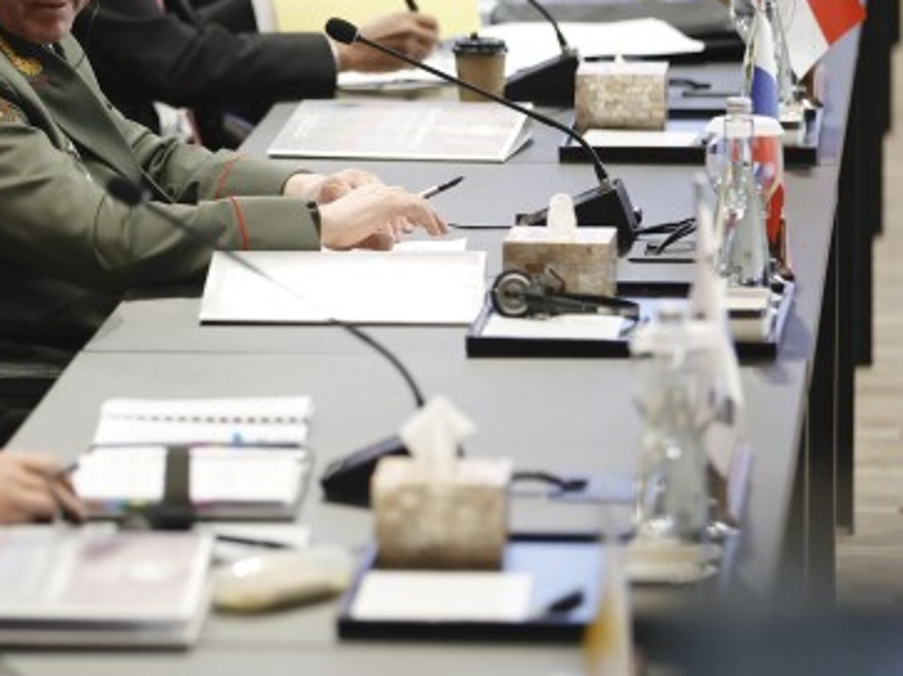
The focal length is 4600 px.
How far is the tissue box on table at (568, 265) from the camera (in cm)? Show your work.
Opposite edges: (501, 258), (618, 259)
Physical span ≈ 12.2 cm
Apparent span = sqrt((618 - 501)^2 + (259 - 258)^2) = 117 px
Depth = focal length * physical span / apparent span = 4600 * 12.2 / 117 = 479.7 cm
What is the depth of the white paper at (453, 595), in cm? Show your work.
Opposite edges: (355, 595), (533, 595)
Physical span ≈ 13.5 cm
Apparent span = 533 - 355 = 178 px
Depth = focal length * physical span / apparent span = 4600 * 13.5 / 178 = 348.9 cm
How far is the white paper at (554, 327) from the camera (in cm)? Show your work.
Opposite edges: (481, 326), (630, 328)
Physical span ≈ 15.0 cm
Apparent span = sqrt((630 - 481)^2 + (328 - 326)^2) = 149 px
Depth = focal length * physical span / apparent span = 4600 * 15.0 / 149 = 463.1 cm
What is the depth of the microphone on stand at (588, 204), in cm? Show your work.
Opposite edges: (337, 17), (635, 241)
Physical span ≈ 42.3 cm
Apparent span = sqrt((635 - 337)^2 + (241 - 17)^2) = 373 px
Depth = focal length * physical span / apparent span = 4600 * 42.3 / 373 = 521.7 cm
